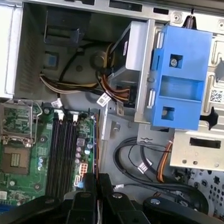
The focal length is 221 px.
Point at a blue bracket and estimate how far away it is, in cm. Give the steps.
Position in the image: (179, 76)
Edges: (170, 127), (185, 28)
Size in pixels = sqrt((185 - 170)^2 + (127 - 28)^2) = 100 px
True size: about 8.1 cm
Distance = focal length * true size / size in pixels = 221 * 8.1 / 100 = 17.9 cm
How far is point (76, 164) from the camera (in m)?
0.338
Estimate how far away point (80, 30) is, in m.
0.187
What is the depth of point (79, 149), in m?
0.327
